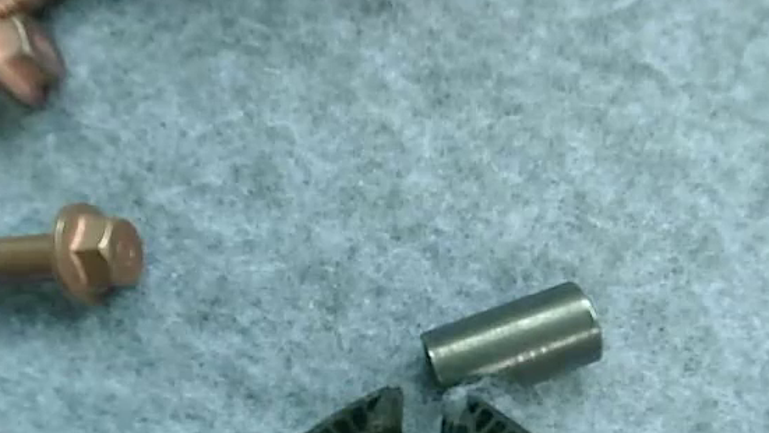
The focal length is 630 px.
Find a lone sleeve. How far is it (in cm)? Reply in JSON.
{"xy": [514, 335], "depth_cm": 12.6}
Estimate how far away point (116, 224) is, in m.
0.125
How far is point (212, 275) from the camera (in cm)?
13.6
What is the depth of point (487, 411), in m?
0.118
